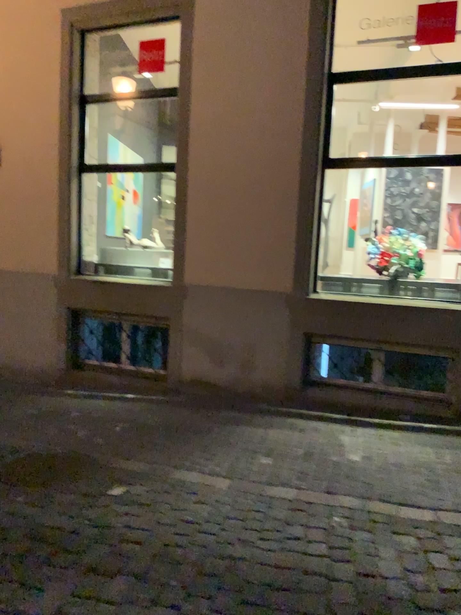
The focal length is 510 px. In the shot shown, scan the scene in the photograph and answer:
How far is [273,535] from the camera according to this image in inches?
110

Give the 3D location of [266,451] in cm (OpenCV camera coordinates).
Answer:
(30, 121, 408)

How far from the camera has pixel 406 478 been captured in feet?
11.7

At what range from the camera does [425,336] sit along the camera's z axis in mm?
4906

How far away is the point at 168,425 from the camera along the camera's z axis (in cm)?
484

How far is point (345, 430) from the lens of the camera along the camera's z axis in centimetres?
453

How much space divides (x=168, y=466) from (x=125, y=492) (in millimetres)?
514

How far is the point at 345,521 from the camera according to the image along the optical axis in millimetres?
2977

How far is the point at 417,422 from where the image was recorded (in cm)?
470

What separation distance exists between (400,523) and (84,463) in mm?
2329

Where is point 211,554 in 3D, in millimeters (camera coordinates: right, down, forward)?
(-93, 1293, 2596)

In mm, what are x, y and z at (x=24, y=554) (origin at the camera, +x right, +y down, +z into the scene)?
(-1050, 1297, 2604)

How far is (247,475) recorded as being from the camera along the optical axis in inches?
143

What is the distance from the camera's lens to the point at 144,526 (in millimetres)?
2893

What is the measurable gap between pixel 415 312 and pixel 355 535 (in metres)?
2.61
